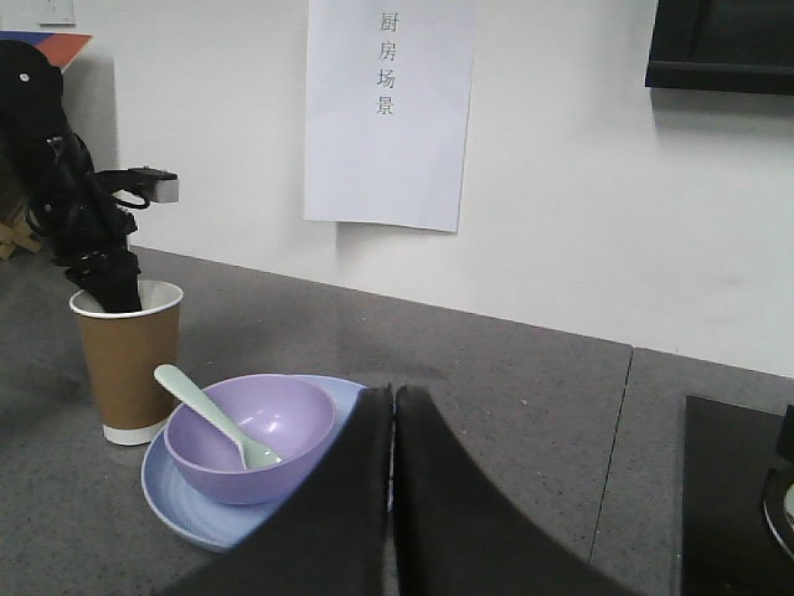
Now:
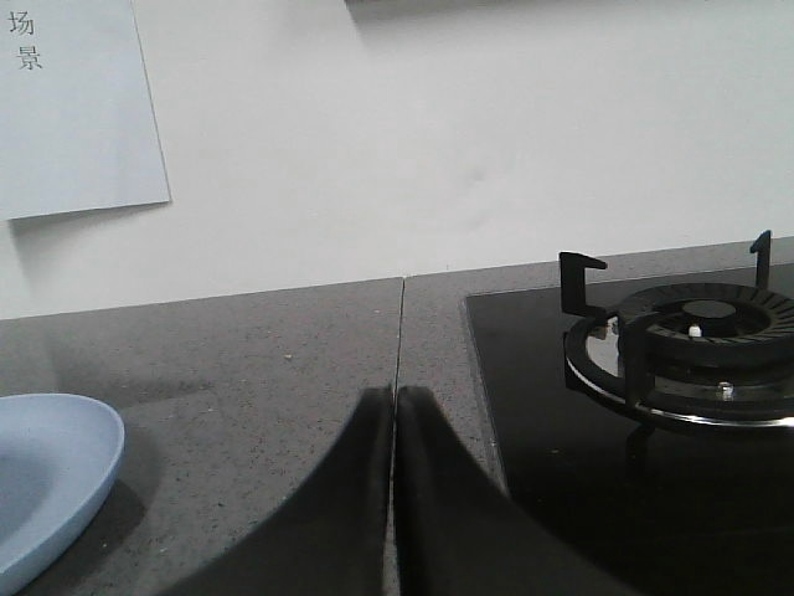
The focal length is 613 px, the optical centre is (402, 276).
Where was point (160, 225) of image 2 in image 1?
[442, 247]
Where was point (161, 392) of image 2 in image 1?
hidden
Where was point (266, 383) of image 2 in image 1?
[505, 423]
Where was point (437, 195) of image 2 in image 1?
[688, 288]
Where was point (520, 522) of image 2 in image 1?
on the gripper
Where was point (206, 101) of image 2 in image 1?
[507, 162]
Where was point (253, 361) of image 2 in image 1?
[496, 397]
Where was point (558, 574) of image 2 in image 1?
on the gripper
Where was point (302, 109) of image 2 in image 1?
[585, 187]
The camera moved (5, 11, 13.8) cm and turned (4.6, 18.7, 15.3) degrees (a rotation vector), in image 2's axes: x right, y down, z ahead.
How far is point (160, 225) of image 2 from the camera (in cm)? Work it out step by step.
Same point in image 1: (442, 247)
Lens distortion: small
With the camera's turn undone = (442, 247) rotated by (-4.6, -18.7, -15.3) degrees = (238, 314)
Shift in y = 314 − 225 = 89 px
Pixels from centre = 314 − 276 = 38 px
Depth = (focal length × move down − pixels from centre × move ahead) / shift = (613 × 11 − 38 × 13.8) / 89 = (6743 − 524.4) / 89 = 6218.6 / 89 = 69.9 cm
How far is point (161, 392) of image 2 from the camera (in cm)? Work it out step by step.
Same point in image 1: hidden, so can't triangulate
Estimated depth ≈ 46.9 cm
